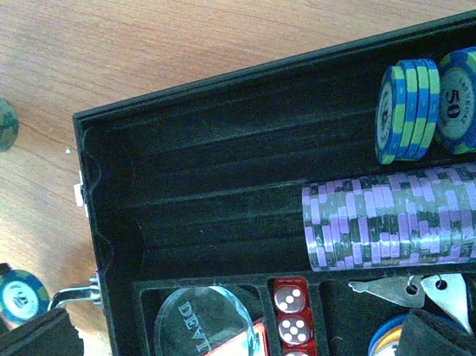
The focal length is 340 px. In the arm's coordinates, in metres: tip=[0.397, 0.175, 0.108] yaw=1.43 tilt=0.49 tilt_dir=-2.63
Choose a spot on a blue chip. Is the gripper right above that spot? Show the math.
Blue chip: at (389, 117)
Where the gripper would land: (283, 267)
Error right in the image ~ 0.044 m
Error up in the image ~ 0.067 m
Image right, in the arm's axes = (cos(yaw), sin(yaw)) = (cos(1.43), sin(1.43)) = (0.140, 0.990)
Image up, in the arm's axes = (-sin(yaw), cos(yaw)) = (-0.990, 0.140)
Move = error right * image right + error up * image up = 0.044 * (0.140, 0.990) + 0.067 * (-0.990, 0.140) = (-0.060, 0.053) m
Goal = tip + move = (0.397, 0.175) + (-0.060, 0.053) = (0.337, 0.228) m
Length of the move = sqrt((-0.060)**2 + 0.053**2) = 0.080 m
Lined up (within 0.02 m)? 0.080 >= 0.02, so no
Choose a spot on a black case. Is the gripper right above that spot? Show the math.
Black case: at (196, 168)
Where the gripper would land: (283, 267)
Error right in the image ~ -0.051 m
Error up in the image ~ 0.049 m
Image right, in the arm's axes = (cos(yaw), sin(yaw)) = (cos(1.43), sin(1.43)) = (0.140, 0.990)
Image up, in the arm's axes = (-sin(yaw), cos(yaw)) = (-0.990, 0.140)
Move = error right * image right + error up * image up = -0.051 * (0.140, 0.990) + 0.049 * (-0.990, 0.140) = (-0.056, -0.044) m
Goal = tip + move = (0.397, 0.175) + (-0.056, -0.044) = (0.341, 0.131) m
Length of the move = sqrt((-0.056)**2 + (-0.044)**2) = 0.071 m
Lined up (within 0.02 m)? 0.071 >= 0.02, so no
